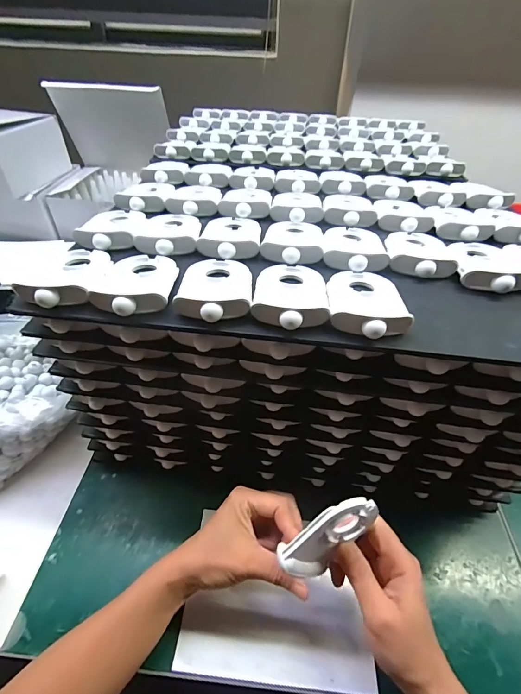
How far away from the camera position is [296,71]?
136.0 centimetres

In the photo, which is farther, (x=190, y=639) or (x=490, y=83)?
(x=490, y=83)

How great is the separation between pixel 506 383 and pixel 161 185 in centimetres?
42.2

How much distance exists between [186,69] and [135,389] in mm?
1527

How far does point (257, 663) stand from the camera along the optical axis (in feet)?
1.031

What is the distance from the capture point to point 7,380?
452mm

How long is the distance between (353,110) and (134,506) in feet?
4.632

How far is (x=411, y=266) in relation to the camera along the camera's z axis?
32.2 centimetres

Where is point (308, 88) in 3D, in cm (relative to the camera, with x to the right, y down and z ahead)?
(18.6, -100.4, 138.7)

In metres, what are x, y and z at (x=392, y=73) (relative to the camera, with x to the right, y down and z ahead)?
(0.439, -0.910, 1.189)

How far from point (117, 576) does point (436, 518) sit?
358 millimetres

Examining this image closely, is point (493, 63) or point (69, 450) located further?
point (493, 63)

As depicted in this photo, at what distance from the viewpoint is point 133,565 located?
0.363 metres

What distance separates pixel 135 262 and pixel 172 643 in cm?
33.8

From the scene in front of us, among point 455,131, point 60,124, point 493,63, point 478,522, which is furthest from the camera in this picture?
point 455,131

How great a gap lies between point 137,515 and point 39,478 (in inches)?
5.41

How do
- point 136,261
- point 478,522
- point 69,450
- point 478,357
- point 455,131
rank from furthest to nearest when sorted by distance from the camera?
point 455,131, point 69,450, point 478,522, point 136,261, point 478,357

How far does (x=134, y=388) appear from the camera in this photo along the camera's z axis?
0.345 metres

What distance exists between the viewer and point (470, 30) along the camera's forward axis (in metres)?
1.083

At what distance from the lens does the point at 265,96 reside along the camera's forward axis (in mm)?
1420

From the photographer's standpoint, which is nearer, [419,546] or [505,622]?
[505,622]

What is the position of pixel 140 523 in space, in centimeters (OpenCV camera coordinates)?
(-13.2, 19.4, 39.4)

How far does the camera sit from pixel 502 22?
3.441 ft
